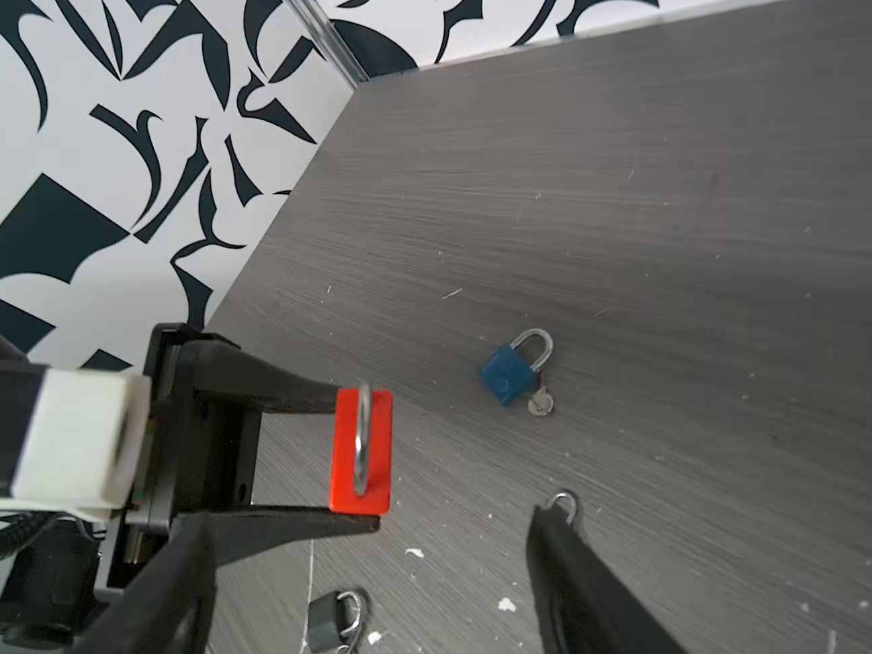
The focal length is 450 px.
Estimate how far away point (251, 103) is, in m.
0.797
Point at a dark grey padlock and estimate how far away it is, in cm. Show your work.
Position in the image: (327, 622)
Opposite edges: (306, 626), (365, 632)
Size in the image = √((365 − 306)² + (632 − 626)²) = 59 px
Actual size ≈ 4.7 cm
Distance = focal length × actual size / size in the image = 450 × 4.7 / 59 = 35.8 cm
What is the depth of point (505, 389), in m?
0.350
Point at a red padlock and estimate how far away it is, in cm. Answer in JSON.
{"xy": [361, 461], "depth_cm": 15.4}
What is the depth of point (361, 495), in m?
0.153
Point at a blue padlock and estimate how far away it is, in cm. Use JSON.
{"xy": [508, 374], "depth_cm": 35.5}
